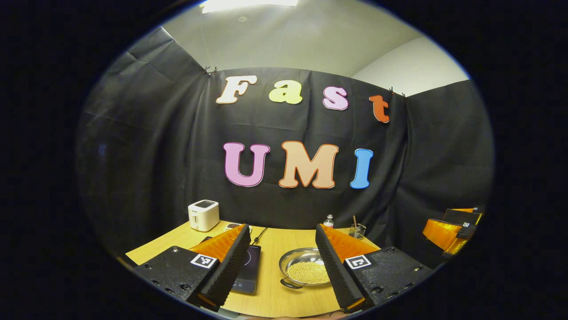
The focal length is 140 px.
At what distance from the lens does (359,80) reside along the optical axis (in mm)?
793

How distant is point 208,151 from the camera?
2.804ft

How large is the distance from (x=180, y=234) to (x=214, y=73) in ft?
4.479

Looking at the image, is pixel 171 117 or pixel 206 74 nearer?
pixel 171 117

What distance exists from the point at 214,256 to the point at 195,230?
0.769m

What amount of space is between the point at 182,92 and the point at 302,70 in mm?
916

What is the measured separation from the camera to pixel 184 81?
676mm

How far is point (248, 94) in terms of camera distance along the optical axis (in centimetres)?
86.0

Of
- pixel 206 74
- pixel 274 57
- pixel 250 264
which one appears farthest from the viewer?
pixel 274 57

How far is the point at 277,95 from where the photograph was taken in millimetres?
850

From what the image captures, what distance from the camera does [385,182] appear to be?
0.765 meters

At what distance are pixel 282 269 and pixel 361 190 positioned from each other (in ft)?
2.324

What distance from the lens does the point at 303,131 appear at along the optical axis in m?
0.819

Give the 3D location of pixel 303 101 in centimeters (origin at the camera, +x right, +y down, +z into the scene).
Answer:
(12.4, -44.7, 82.9)

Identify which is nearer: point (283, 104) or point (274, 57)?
point (283, 104)

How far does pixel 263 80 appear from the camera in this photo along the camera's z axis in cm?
86.5

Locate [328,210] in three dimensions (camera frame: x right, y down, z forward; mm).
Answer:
(279, 339, 812)
